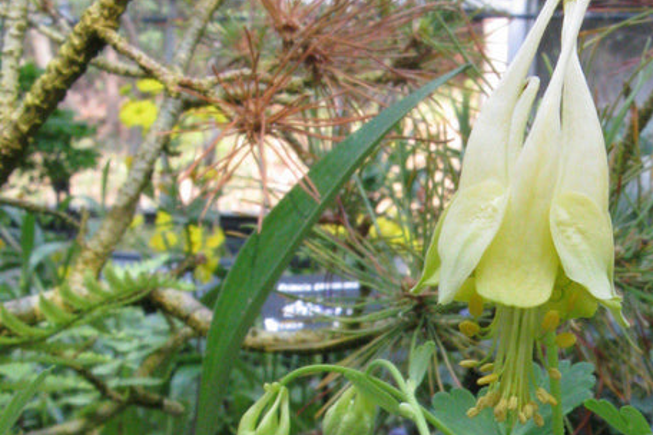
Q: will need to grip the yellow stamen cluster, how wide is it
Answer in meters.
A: 0.010 m wide.
